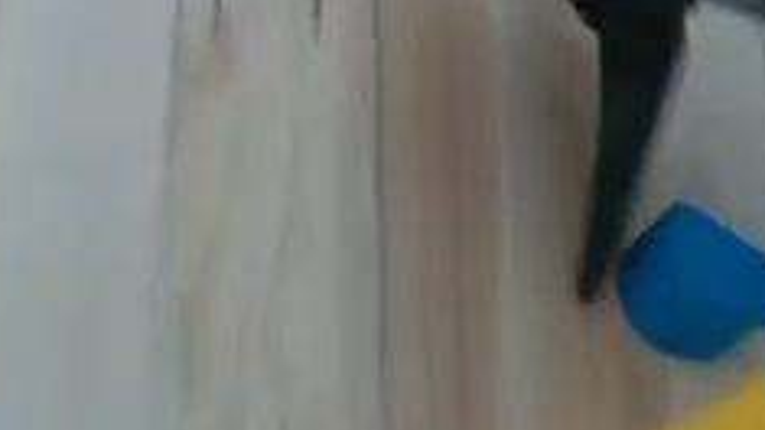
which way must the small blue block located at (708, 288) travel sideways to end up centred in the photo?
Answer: left
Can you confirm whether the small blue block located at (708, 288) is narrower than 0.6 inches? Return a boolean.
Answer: False
